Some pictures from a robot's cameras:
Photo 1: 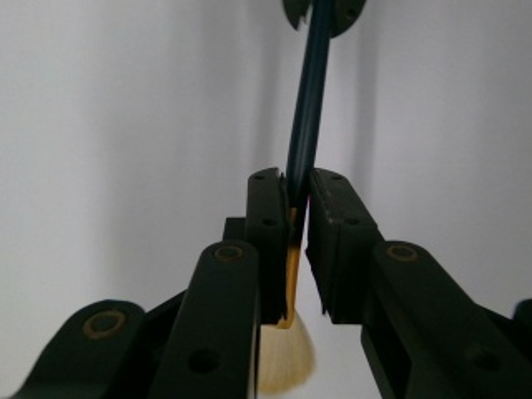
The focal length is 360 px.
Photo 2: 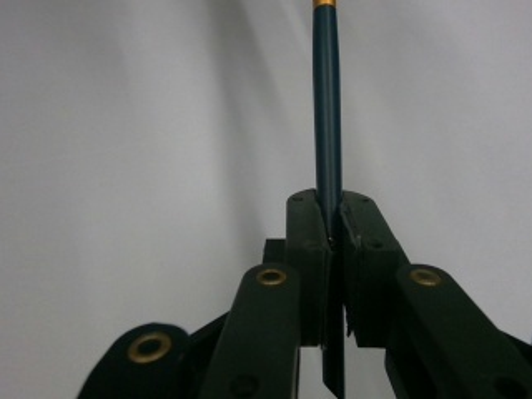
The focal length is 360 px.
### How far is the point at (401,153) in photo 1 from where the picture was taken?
About 16.0 centimetres.

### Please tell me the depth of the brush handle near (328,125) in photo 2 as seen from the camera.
Depth: 8.9 centimetres.

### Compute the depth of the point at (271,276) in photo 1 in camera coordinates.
The camera is 7.6 centimetres from the point at (271,276) in photo 1.

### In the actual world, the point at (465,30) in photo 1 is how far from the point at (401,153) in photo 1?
Best guess: 5.8 centimetres.

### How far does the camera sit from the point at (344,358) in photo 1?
Looks like 17.4 centimetres.

